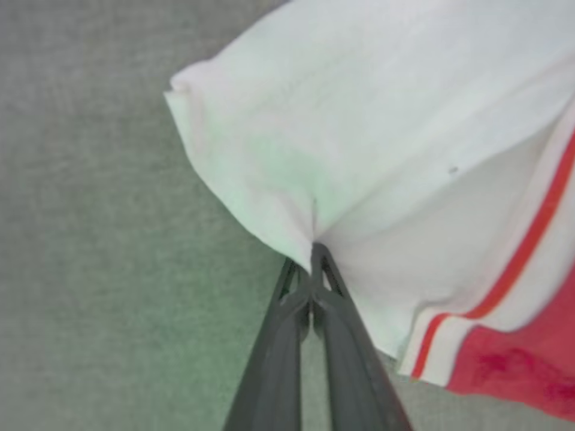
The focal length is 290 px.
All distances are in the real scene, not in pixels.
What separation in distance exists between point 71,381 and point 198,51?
154mm

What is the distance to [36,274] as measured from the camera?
130mm

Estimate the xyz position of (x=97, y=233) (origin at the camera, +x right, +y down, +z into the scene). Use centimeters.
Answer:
(-7.4, 0.7, 12.0)

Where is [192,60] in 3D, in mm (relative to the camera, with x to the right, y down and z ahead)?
(-32, -53, 100)

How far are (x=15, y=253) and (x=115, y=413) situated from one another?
3.32 inches

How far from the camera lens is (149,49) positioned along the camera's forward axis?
102 mm

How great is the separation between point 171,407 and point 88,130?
4.73 inches

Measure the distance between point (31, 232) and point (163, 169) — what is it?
67 mm

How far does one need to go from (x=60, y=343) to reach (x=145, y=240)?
0.068m

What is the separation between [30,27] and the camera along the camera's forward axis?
10.8 cm

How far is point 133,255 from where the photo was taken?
119mm

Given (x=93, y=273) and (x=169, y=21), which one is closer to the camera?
(x=169, y=21)

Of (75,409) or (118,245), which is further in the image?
(75,409)

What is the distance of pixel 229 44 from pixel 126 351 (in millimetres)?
129

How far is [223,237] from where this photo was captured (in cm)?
11.1

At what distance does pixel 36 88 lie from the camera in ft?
0.369

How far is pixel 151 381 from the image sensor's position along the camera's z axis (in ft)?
0.431

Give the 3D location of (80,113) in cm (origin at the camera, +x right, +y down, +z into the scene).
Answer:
(-7.6, -3.8, 11.1)

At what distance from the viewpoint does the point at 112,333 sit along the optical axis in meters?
0.129

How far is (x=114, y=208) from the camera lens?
0.116 meters

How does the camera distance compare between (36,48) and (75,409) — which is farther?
(75,409)
